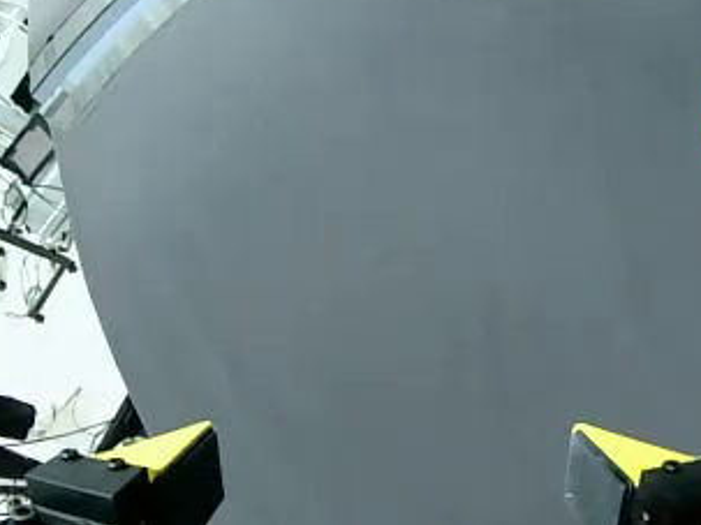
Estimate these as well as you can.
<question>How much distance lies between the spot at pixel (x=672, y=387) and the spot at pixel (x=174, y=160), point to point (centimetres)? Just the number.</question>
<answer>67.3</answer>
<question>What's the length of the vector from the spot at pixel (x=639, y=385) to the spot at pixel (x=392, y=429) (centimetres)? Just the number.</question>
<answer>22.5</answer>
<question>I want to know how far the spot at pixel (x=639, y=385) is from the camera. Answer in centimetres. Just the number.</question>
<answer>35.0</answer>
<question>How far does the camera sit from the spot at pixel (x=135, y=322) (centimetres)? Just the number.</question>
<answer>60.1</answer>
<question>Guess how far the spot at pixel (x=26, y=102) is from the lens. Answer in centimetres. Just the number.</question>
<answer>192.2</answer>
